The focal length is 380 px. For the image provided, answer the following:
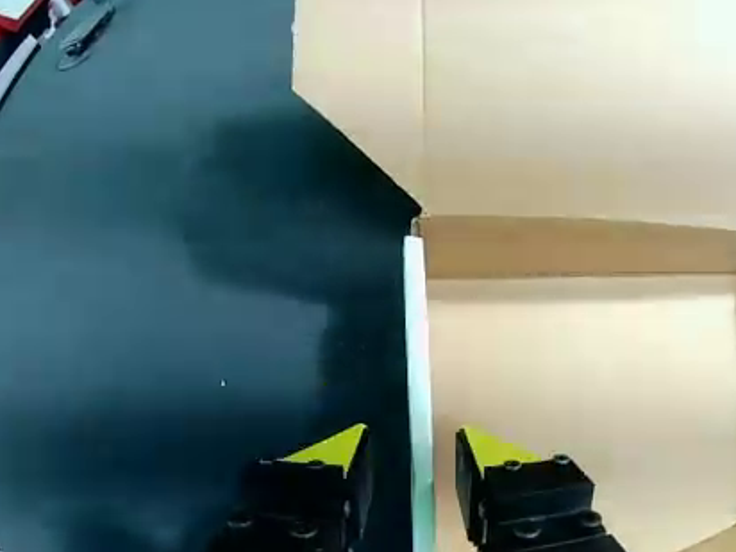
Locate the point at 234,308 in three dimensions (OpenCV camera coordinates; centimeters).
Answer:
(-5.4, 1.3, 14.7)

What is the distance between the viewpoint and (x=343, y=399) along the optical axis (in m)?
0.132

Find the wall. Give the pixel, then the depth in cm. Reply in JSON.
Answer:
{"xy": [415, 320], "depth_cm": 9.5}

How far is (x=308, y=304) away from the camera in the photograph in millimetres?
144

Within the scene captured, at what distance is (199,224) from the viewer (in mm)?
161

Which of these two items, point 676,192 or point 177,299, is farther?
point 177,299

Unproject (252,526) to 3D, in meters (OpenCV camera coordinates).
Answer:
(-0.025, 0.050, 0.063)

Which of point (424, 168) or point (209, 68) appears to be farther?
point (209, 68)

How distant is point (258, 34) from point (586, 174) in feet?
0.696

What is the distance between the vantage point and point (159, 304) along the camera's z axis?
0.498 feet

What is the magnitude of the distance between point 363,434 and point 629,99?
0.414 feet

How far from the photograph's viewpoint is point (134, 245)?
163 mm

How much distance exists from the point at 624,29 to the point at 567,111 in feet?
0.127

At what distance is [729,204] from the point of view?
0.285ft

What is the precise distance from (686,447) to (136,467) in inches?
9.62

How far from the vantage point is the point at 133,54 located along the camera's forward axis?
0.721 feet

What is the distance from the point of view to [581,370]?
123 mm

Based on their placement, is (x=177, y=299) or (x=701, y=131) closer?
(x=701, y=131)
